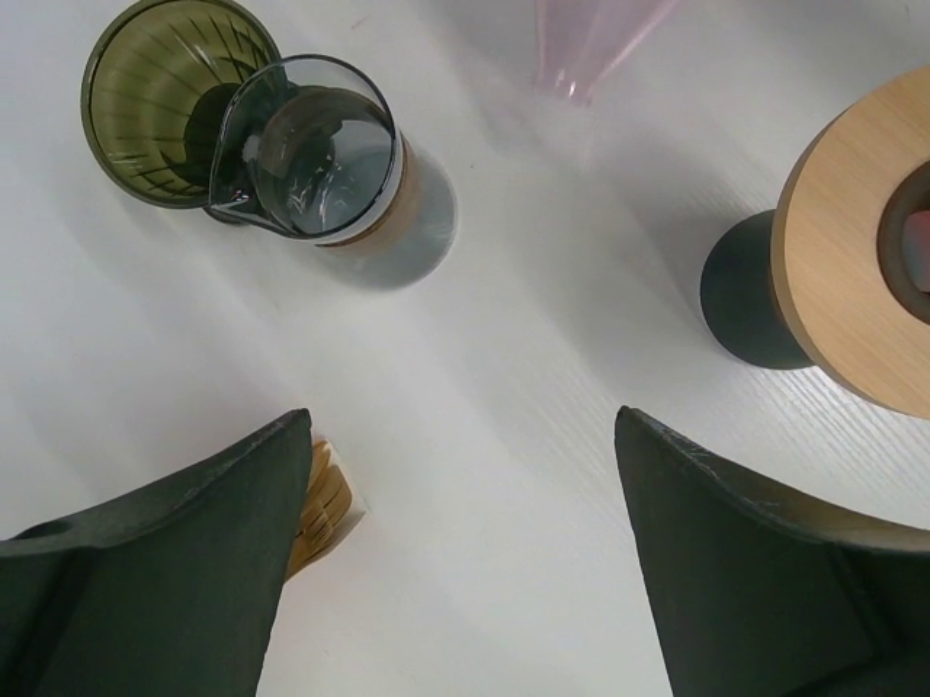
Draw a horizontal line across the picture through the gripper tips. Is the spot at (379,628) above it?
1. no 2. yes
1.
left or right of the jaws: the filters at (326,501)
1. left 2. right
1.
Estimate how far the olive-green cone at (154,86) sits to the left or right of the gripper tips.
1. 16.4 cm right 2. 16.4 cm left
2.
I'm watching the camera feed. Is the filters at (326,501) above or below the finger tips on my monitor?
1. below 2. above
1.
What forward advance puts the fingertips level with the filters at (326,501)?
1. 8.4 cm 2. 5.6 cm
2.
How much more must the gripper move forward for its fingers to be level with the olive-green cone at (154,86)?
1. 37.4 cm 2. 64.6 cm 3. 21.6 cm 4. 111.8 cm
3.
